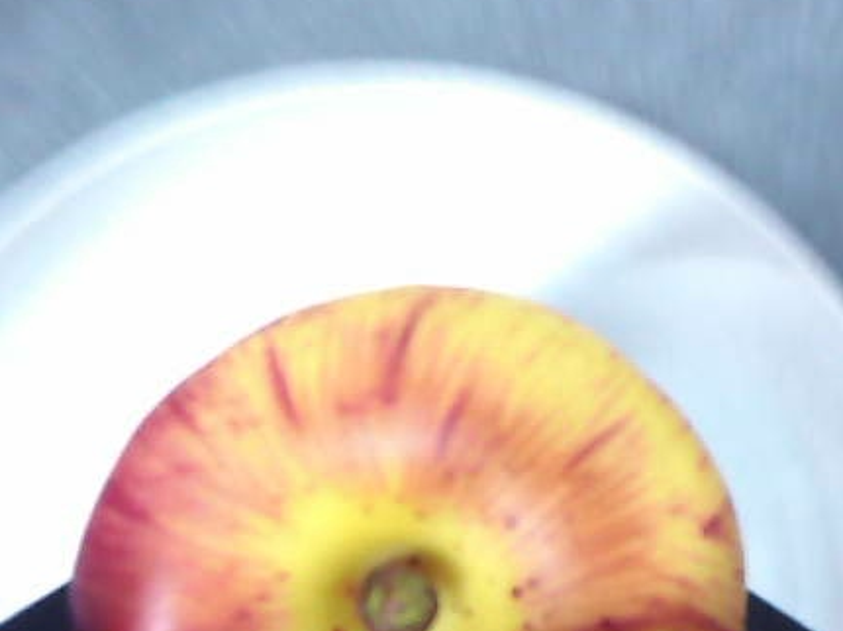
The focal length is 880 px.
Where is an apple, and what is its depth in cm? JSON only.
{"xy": [416, 533], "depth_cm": 8.6}
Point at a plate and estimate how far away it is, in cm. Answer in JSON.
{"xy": [259, 196], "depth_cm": 18.3}
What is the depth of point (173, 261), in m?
0.185
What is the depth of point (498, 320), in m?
0.094
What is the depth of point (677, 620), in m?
0.085
